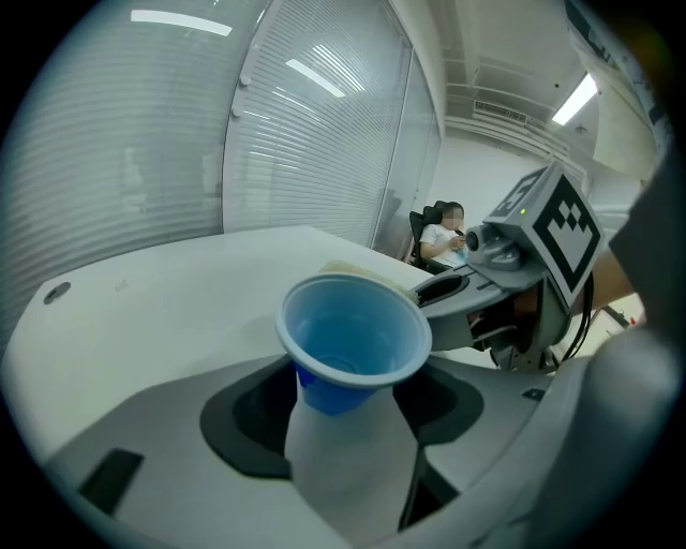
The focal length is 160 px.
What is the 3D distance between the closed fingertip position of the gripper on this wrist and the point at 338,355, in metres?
0.025

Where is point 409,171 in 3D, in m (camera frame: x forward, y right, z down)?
(1.381, 0.683, -0.995)

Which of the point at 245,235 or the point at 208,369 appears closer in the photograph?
the point at 208,369

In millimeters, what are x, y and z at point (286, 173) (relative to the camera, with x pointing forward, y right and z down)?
(488, -184, -336)

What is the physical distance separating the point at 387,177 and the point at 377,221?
337mm

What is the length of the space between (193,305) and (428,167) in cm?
272.0

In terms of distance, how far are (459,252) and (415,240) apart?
35.8 centimetres

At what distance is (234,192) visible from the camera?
38.3 centimetres

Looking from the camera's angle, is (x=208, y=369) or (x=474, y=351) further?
(x=474, y=351)

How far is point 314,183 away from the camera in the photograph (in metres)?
0.604

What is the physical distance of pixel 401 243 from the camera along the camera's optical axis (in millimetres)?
2179

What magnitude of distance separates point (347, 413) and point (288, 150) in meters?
0.643

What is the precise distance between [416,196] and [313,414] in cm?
235.1

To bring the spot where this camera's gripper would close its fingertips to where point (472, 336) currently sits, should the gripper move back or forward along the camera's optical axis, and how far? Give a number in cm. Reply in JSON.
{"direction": "back", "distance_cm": 2.4}

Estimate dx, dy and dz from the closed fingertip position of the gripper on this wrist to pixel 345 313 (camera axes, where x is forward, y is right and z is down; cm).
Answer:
(1.0, -0.4, -2.2)

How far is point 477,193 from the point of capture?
221.0 centimetres

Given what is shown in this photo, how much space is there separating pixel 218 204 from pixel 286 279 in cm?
34.1

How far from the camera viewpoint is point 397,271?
357 mm

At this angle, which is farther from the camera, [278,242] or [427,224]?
[427,224]

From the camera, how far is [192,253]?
24.6cm

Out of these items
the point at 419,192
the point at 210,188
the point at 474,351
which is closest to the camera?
the point at 474,351

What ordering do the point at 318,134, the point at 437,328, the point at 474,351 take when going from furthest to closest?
the point at 318,134 > the point at 474,351 > the point at 437,328

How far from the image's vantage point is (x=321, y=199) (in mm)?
672

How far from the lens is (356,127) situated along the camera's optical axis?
0.617m

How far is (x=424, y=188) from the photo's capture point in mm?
2156

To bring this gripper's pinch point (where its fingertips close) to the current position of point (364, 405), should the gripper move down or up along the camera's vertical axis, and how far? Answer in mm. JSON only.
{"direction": "down", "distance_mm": 52}

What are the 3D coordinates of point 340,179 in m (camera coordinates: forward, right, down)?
(0.709, -0.002, -0.437)
